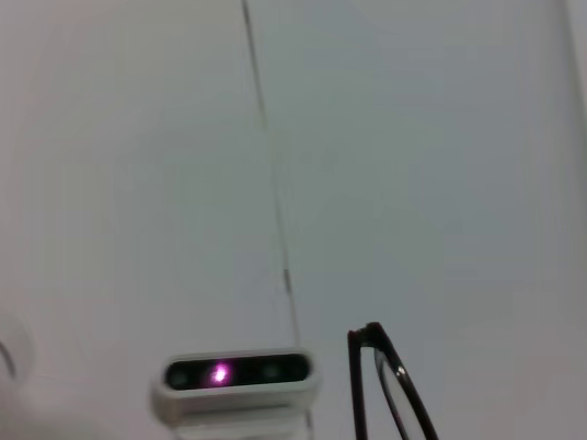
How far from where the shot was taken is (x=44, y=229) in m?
0.689

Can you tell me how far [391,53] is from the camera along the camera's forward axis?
729 millimetres

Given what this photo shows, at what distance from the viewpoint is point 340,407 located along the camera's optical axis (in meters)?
0.703

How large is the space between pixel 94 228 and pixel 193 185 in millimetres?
109

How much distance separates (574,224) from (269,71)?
377mm

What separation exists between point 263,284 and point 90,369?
0.194 metres

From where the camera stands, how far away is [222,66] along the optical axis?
712 mm

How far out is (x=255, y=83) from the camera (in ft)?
2.343

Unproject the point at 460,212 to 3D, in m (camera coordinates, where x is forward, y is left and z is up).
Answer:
(0.726, -0.184, 0.008)

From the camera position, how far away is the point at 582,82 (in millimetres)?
744

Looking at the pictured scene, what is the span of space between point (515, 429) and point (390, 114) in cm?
36.8

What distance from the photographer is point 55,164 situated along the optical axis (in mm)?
694

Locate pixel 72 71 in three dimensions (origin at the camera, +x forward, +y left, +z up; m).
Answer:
(0.700, 0.229, 0.154)

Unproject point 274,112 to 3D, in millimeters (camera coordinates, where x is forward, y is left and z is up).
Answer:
(714, 21, 116)

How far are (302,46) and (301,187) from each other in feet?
0.505

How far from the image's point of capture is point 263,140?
0.712m

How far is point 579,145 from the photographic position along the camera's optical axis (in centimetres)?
74.4

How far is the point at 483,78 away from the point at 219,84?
292 mm
